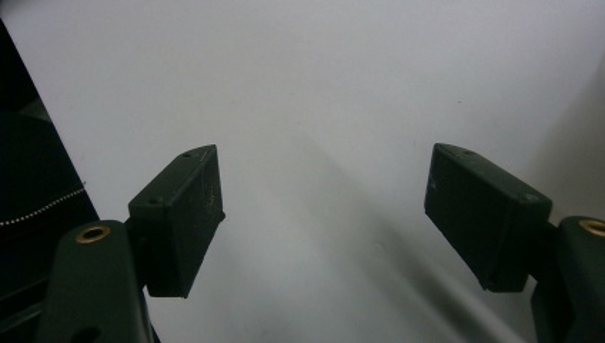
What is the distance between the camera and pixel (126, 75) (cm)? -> 23.0 centimeters.
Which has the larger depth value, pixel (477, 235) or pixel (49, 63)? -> Pixel (49, 63).
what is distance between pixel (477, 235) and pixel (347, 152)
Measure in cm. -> 8.7 centimeters.
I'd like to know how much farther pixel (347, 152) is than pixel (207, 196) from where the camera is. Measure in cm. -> 6.8 centimeters.
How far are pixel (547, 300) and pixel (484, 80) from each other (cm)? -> 12.8 centimeters.
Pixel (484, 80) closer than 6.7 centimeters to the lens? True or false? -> False.
